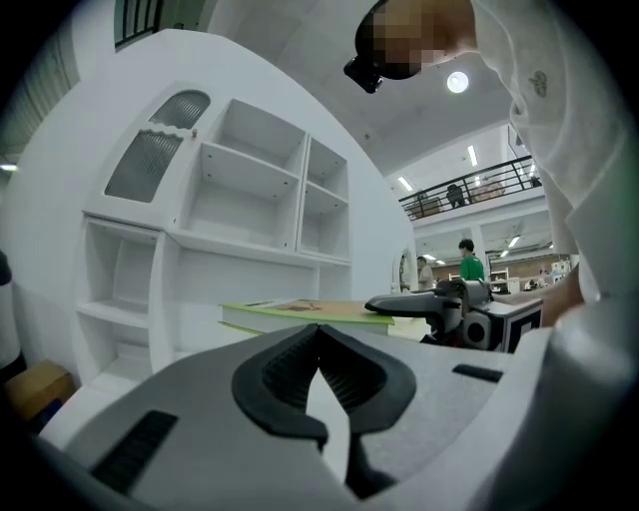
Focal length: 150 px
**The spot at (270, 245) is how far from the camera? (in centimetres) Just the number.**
70.4

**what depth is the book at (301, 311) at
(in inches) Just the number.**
6.8

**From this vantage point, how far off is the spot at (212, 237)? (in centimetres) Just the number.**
37.7

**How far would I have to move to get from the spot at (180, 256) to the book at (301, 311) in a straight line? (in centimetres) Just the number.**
60.3

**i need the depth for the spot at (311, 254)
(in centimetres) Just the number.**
56.0

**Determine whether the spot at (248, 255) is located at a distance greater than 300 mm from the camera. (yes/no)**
yes

